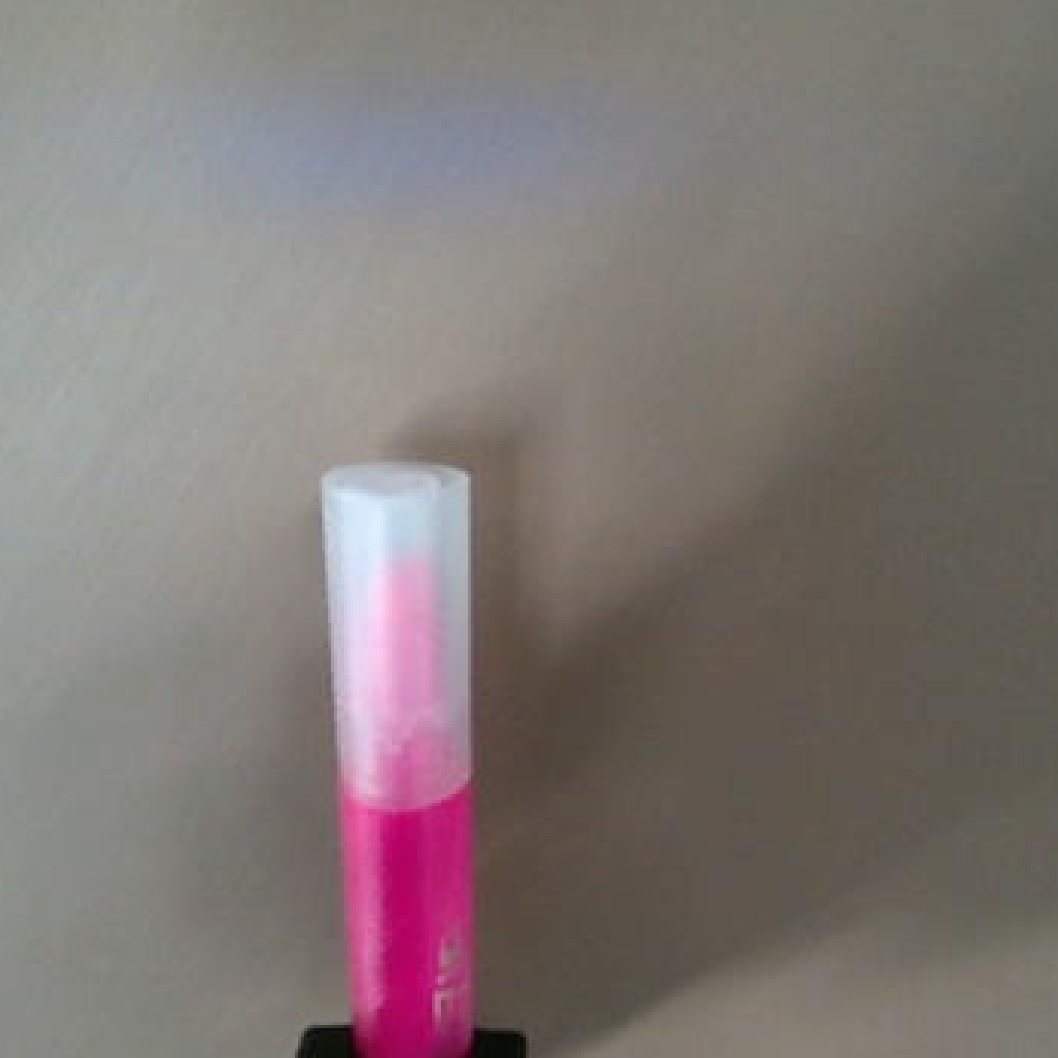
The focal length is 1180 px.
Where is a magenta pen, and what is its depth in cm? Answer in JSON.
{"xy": [399, 518], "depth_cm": 12.5}
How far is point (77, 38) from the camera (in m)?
0.124
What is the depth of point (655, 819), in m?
0.160
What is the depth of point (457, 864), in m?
0.139
